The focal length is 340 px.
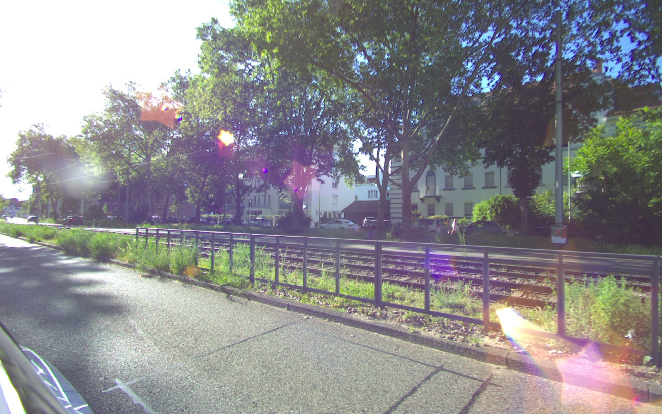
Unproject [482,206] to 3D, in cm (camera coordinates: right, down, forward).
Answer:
(1641, 10, 3593)

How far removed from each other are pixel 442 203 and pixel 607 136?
16432mm

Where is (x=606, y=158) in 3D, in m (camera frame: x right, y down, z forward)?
(24.46, -4.00, 29.95)

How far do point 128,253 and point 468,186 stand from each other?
36.6m

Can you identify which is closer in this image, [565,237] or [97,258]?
[97,258]

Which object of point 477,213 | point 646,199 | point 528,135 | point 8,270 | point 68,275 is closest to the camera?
point 68,275

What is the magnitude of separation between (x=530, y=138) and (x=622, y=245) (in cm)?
978

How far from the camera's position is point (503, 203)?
109ft

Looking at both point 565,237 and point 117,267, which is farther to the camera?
point 565,237

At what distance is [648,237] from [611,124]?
19538 mm

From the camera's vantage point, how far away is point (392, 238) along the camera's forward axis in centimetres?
2220

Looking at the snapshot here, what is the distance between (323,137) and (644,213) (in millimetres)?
24370

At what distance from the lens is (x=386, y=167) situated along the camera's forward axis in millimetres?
23388

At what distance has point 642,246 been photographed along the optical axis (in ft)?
47.7

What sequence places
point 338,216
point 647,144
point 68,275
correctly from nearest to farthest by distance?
point 68,275 < point 647,144 < point 338,216

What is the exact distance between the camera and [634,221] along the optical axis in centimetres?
1644

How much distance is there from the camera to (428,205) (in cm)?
4262

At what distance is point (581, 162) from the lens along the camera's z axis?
28477 millimetres

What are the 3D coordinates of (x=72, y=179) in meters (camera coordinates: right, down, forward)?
(-50.97, -5.22, 69.17)

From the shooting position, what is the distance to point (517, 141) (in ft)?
72.6

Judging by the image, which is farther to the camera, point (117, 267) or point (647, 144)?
point (647, 144)

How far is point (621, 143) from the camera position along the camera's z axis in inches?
1161

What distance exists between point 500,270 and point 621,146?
2837 cm
